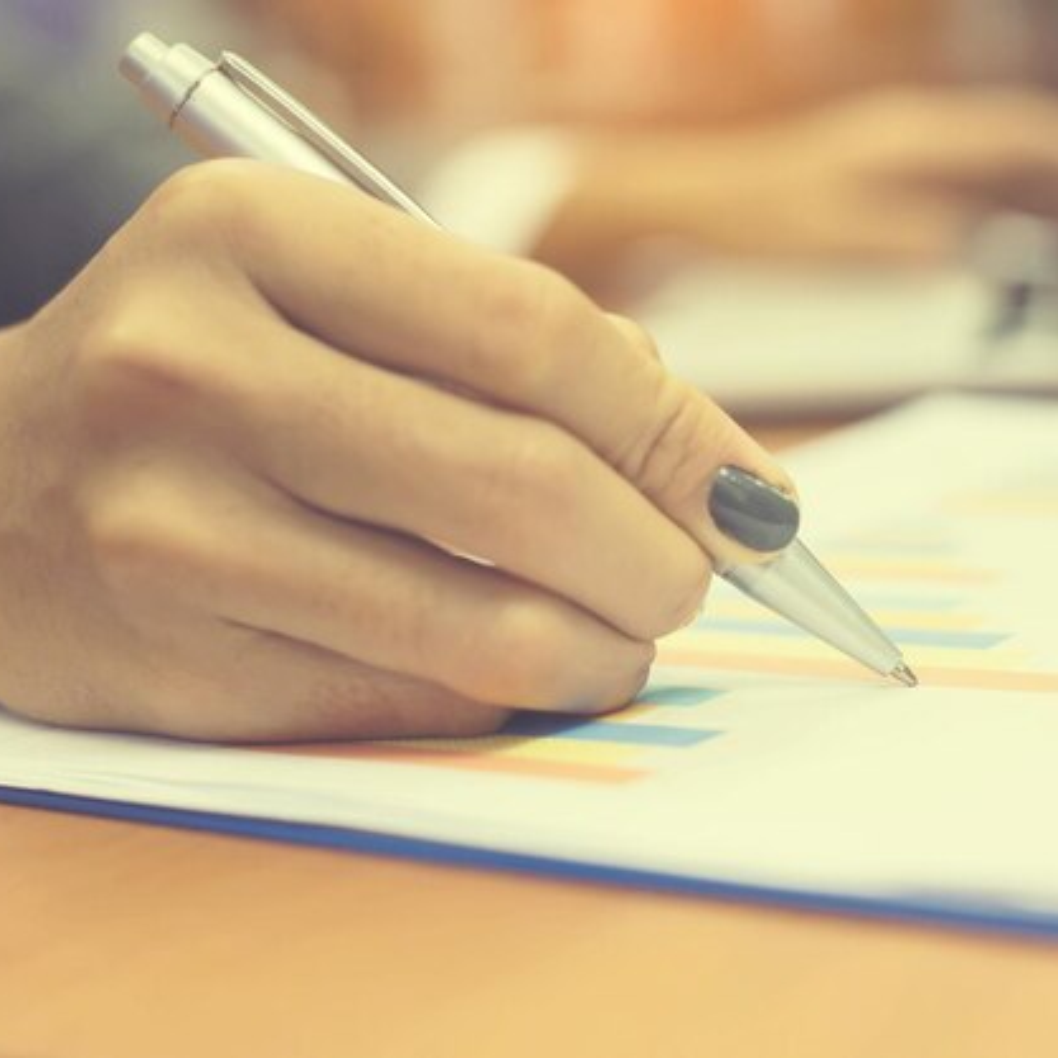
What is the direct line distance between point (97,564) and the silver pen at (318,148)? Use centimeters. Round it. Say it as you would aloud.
six centimetres
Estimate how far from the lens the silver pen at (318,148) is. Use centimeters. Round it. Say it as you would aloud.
thirty-six centimetres
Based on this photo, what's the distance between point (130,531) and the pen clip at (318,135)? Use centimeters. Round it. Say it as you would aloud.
six centimetres
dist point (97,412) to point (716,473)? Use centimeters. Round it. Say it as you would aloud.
eight centimetres
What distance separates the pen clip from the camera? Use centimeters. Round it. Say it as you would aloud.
thirty-six centimetres
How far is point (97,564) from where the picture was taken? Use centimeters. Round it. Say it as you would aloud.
thirty-five centimetres
